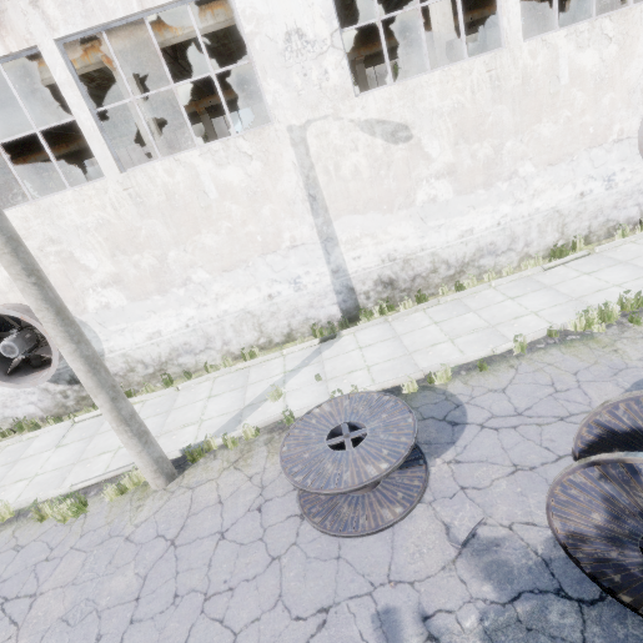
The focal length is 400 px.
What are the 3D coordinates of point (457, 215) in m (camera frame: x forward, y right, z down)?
(10.68, 3.68, -2.83)

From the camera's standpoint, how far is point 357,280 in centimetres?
1112

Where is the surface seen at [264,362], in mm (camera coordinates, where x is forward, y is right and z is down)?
(10985, -1541, 1147)

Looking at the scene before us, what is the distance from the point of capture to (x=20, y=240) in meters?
5.98

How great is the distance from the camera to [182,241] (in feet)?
34.1

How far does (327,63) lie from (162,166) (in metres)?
4.44

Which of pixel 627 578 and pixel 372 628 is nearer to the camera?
pixel 627 578

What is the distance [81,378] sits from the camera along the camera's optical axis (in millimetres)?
6567

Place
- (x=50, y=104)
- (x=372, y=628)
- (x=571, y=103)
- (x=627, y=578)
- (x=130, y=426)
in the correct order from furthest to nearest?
(x=50, y=104) > (x=571, y=103) > (x=130, y=426) > (x=372, y=628) > (x=627, y=578)

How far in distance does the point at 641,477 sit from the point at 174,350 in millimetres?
10806

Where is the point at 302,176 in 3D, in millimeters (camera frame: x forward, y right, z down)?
(10042, -431, -3537)

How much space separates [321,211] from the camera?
1037cm

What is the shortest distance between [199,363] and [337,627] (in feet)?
27.9

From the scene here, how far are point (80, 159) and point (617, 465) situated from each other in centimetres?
3073

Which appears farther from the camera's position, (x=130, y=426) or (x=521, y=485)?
(x=130, y=426)

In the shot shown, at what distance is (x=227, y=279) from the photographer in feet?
35.5

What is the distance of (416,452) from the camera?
20.2 ft

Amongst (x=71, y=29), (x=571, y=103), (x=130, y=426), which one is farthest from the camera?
(x=571, y=103)

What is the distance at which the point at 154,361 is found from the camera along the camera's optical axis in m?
11.5

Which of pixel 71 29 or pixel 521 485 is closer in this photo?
pixel 521 485

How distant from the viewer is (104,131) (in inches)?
375

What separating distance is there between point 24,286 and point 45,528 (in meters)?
4.67

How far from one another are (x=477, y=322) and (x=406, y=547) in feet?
19.2
